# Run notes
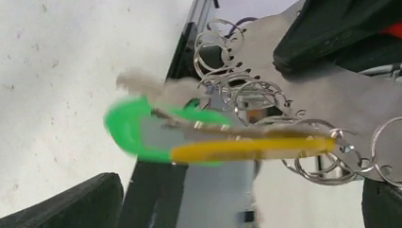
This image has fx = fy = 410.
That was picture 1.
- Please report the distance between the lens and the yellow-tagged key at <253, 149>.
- ~146 mm
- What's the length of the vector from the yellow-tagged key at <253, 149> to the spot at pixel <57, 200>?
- ~66 mm
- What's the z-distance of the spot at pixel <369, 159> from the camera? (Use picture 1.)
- ~142 mm
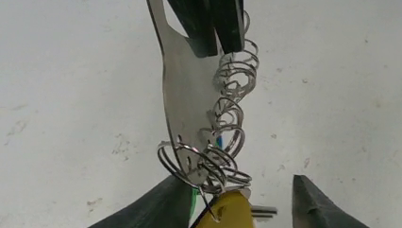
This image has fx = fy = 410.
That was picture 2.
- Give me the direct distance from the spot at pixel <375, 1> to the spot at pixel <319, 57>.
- ~117 mm
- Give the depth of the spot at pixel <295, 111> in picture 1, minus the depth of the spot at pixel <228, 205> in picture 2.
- 28 mm
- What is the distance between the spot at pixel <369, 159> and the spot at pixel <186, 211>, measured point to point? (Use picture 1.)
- ~492 mm
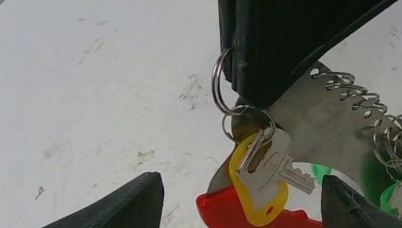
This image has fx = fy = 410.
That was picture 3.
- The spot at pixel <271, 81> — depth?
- ~126 mm
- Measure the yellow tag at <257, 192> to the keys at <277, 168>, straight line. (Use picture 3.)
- ~12 mm
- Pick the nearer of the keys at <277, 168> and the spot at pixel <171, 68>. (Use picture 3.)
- The keys at <277, 168>
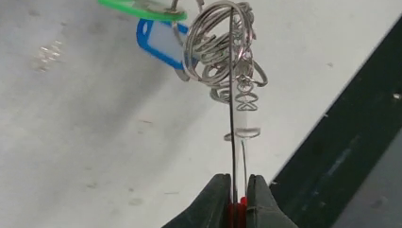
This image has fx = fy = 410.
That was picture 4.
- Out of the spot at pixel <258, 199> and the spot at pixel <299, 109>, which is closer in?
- The spot at pixel <258, 199>
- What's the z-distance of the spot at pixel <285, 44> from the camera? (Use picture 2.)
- ~479 mm
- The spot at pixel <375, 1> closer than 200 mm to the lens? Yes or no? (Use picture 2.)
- No
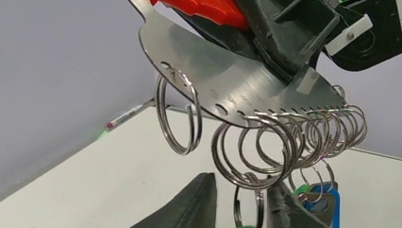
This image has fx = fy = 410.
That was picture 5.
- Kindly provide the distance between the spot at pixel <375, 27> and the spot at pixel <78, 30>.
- ~615 mm
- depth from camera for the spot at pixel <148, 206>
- ~653 mm
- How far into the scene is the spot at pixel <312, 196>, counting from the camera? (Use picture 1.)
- ~2769 mm
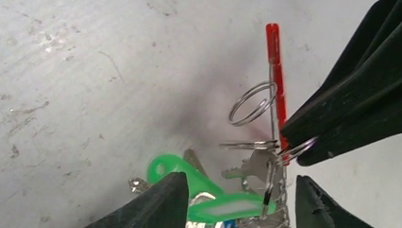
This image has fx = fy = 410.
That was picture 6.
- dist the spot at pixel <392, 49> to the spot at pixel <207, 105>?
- ~138 mm
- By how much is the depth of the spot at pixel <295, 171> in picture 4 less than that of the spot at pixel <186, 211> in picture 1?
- 206 mm
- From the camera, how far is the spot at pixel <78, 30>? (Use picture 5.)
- ~805 mm
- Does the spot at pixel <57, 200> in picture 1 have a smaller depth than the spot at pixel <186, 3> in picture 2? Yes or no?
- Yes
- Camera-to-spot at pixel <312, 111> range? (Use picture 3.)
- ~152 mm
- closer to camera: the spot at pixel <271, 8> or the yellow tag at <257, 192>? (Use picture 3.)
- The spot at pixel <271, 8>
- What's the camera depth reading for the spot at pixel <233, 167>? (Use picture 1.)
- ~943 mm
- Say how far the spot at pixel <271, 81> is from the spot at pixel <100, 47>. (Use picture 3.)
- ~337 mm
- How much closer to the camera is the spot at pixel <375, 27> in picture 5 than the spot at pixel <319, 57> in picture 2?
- 135 mm
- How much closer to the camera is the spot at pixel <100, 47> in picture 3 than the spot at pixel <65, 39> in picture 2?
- 159 mm
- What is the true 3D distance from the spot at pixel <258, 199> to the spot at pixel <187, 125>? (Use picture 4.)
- ~209 mm
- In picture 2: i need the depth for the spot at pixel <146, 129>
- ~451 mm
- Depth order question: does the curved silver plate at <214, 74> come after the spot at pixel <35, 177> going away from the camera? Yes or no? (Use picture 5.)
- No
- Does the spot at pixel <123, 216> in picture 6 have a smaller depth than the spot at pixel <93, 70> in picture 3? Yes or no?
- Yes
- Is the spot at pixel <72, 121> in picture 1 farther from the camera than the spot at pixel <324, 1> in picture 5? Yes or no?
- Yes
